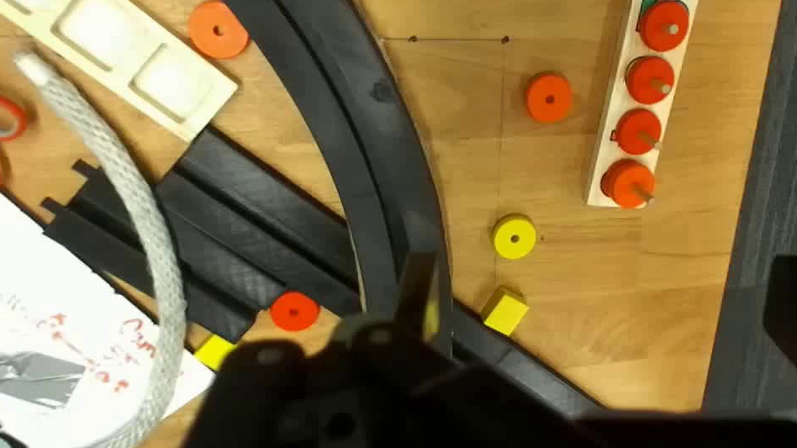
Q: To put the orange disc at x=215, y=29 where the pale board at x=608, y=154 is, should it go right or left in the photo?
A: Right
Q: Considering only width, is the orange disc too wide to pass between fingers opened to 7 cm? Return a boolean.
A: False
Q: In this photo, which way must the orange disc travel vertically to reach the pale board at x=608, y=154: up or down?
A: Down
